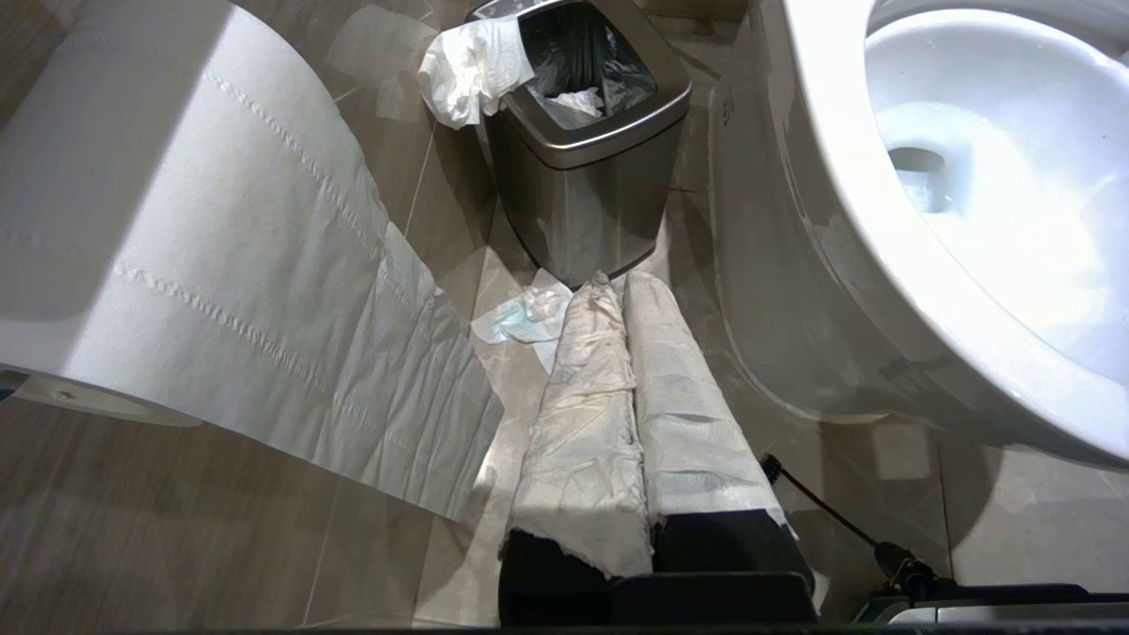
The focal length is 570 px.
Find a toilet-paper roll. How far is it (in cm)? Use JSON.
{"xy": [221, 294], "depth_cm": 14.1}
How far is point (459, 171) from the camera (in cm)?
66.5
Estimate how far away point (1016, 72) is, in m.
0.518
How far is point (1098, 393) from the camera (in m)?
0.305
